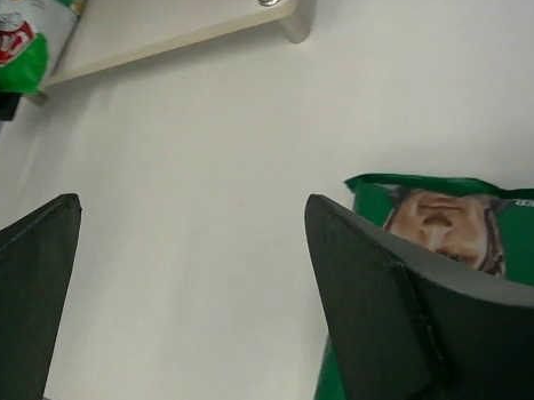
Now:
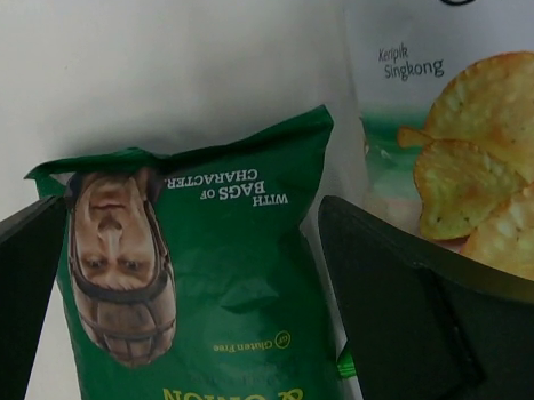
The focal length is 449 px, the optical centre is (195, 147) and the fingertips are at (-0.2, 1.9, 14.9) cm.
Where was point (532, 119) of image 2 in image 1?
out of view
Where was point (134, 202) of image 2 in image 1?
[473, 208]
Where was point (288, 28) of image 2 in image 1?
out of view
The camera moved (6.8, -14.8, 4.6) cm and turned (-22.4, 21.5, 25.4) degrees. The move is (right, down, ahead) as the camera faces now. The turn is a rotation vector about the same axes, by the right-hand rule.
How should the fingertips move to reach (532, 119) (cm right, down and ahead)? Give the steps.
Match in image 1: out of view, so can't triangulate
Depth ≈ 15.1 cm
Right of the camera ≈ 11.5 cm
Down from the camera ≈ -1.0 cm
Offset = (right, down, depth) - fingertips = (11.5, -1.0, 15.1) - (-0.2, 1.9, 14.9) = (11.7, -2.9, 0.2) cm
Between the fingers? no
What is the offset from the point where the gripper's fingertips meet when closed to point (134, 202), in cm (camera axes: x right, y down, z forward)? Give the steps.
Match in image 1: (473, 208)
Lens distortion: small
Without the rotation = (473, 208) rotated by (22.4, -21.5, -25.4) degrees = (252, -45)
Shift in y = -45 - 202 = -247 px
Pixels from centre = -45 - 147 = -192 px
Depth = (focal length * move down - pixels from centre * move ahead) / shift = (449 * (-14.8) - (-192) * 4.6) / (-247) = (-6645.2 - (-883.2)) / (-247) = -5762 / (-247) = 23.3 cm
Right of the camera = (x - centre x) * depth / focal length = (134 - 195) * 23.3 / 449 = -3.2 cm
Down from the camera = (y - centre y) * depth / focal length = (202 - 147) * 23.3 / 449 = 2.9 cm
Offset = (right, down, depth) - fingertips = (-3.2, 2.9, 23.3) - (-0.2, 1.9, 14.9) = (-3.0, 1.0, 8.4) cm
Between the fingers? no
